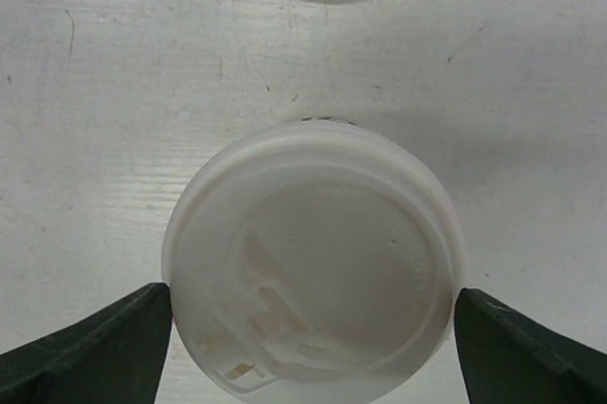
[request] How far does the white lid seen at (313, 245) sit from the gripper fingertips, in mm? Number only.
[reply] 17
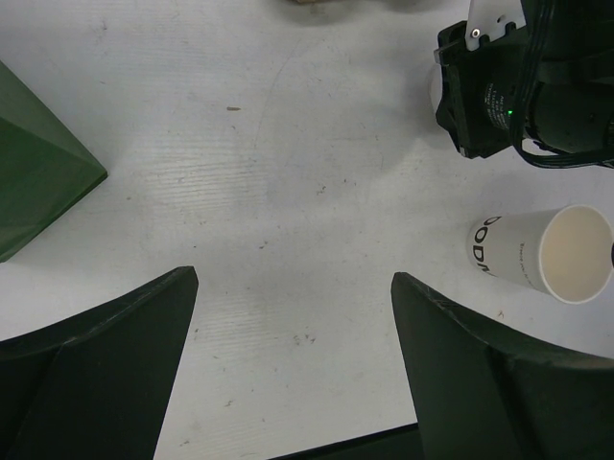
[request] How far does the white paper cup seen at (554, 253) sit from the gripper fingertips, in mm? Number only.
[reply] 322
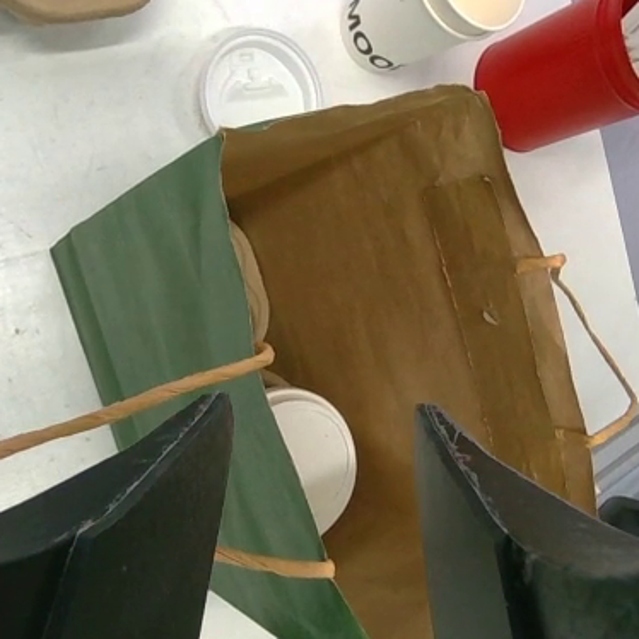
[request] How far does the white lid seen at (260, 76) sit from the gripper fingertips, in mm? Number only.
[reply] 397
